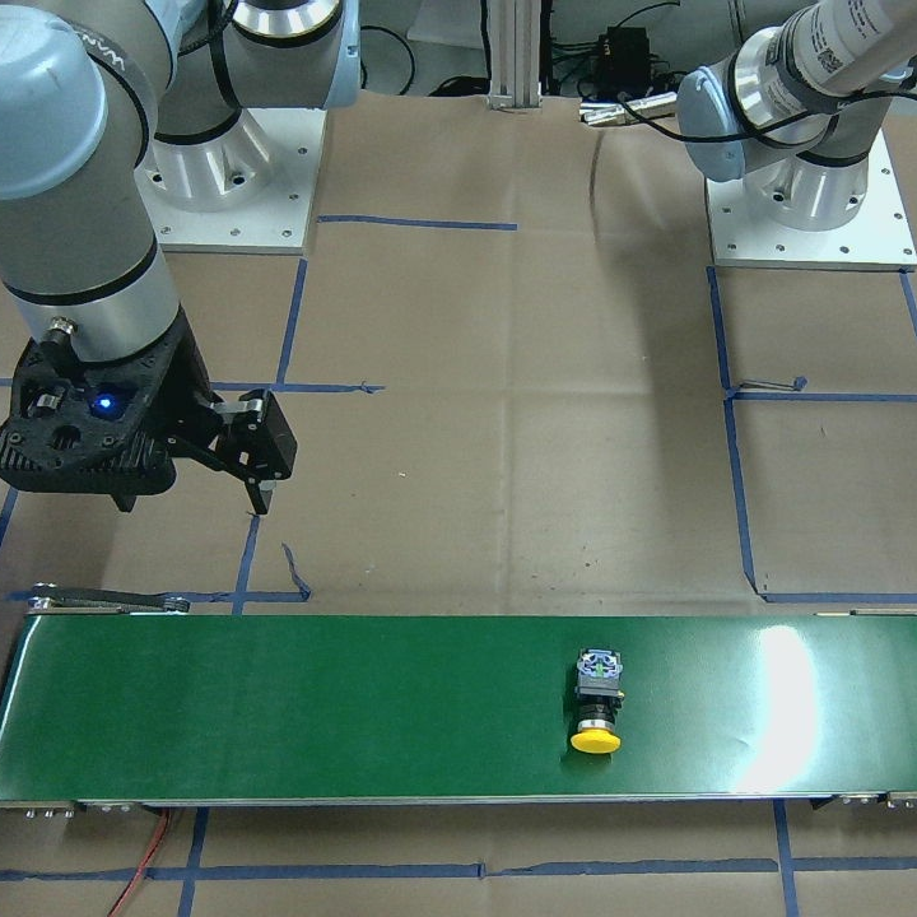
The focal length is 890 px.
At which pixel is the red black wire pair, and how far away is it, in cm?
(166, 818), 73.6 cm
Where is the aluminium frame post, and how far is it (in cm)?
(513, 26), 108.9 cm
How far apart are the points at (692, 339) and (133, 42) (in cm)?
68.6
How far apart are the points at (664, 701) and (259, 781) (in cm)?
32.9
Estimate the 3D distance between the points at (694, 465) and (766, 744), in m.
0.312
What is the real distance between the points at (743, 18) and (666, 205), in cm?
157.2
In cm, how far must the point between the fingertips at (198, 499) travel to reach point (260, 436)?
10.8
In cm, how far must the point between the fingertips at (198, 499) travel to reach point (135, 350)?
17.5
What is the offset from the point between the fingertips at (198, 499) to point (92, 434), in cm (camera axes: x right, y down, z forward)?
2.0, -3.9, -17.1
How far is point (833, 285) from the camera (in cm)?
107.7
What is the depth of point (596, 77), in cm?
225.4
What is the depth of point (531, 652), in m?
0.760
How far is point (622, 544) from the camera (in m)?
0.889
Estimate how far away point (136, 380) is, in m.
0.463
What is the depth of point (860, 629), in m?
0.781
